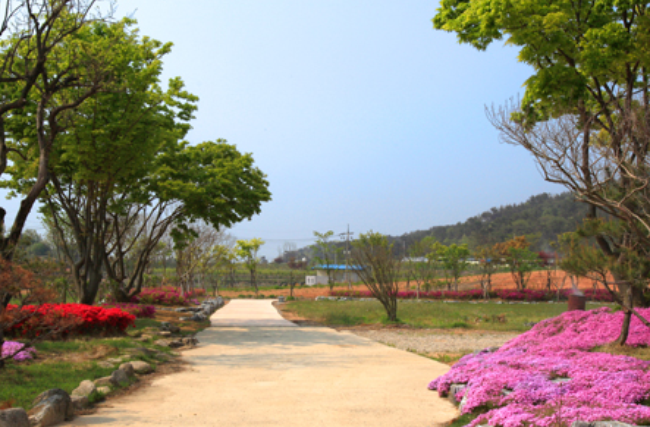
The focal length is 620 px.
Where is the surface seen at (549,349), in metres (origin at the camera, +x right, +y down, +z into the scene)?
(3.58, 2.18, 9.73)

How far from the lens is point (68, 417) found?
7007 mm

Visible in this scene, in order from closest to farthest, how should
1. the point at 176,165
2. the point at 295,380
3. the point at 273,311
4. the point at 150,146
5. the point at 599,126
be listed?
1. the point at 295,380
2. the point at 599,126
3. the point at 150,146
4. the point at 176,165
5. the point at 273,311

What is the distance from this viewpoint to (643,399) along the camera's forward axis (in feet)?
21.1

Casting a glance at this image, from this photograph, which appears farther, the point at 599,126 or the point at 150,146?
the point at 150,146

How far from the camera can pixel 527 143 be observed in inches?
296

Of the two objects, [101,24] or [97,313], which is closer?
[97,313]

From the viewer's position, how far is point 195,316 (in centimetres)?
2169

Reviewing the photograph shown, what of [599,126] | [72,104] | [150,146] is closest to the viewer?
[599,126]

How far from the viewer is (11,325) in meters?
7.16

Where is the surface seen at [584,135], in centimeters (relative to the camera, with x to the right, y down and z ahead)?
(357, -107, 842)

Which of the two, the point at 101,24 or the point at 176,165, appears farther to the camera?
the point at 176,165

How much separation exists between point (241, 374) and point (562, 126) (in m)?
6.51

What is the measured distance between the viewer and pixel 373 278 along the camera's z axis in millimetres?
22327

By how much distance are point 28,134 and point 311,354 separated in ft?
35.4

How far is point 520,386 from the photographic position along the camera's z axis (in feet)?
22.9

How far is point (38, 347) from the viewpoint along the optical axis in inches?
465

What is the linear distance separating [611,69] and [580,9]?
1.14 metres

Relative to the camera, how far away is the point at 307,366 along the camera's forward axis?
11.6 meters

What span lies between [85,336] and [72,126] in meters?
5.74

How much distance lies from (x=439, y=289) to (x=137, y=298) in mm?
20665

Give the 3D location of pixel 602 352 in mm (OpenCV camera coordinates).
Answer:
(4099, 2062, 8979)

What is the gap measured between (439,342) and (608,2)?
9126mm
